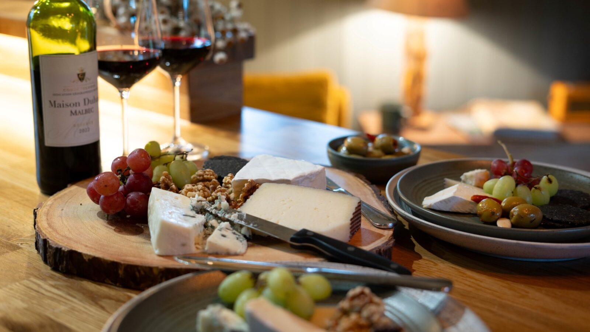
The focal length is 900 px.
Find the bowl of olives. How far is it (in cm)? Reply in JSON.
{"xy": [373, 155], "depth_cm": 102.2}
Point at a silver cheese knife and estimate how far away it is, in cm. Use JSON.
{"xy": [325, 272], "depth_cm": 69.2}
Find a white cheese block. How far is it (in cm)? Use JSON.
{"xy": [306, 209], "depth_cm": 78.0}
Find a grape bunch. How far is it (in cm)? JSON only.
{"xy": [275, 290], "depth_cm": 63.4}
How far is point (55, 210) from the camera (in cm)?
82.8
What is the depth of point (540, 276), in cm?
77.0
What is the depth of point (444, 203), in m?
0.84
